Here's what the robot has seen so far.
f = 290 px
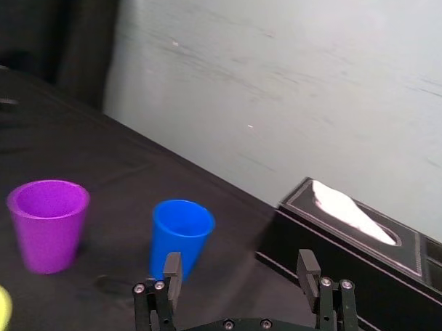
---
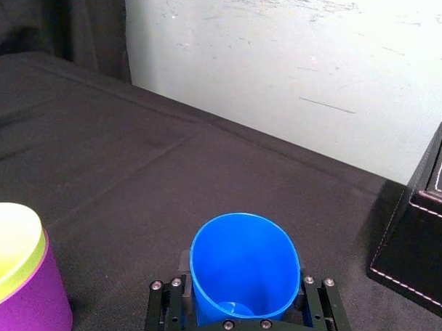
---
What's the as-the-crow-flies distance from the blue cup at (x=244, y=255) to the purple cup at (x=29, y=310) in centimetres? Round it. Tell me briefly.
Close to 12 cm.
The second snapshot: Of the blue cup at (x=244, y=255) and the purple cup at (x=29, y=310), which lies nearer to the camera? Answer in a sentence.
Pretty sure it's the purple cup.
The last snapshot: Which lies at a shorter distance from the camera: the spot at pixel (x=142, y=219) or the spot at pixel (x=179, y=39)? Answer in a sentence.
That would be the spot at pixel (x=142, y=219).
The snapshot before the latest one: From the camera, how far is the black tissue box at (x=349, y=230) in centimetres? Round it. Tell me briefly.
Around 35 cm.
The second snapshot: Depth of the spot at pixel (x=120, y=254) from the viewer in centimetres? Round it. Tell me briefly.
25 cm or so.
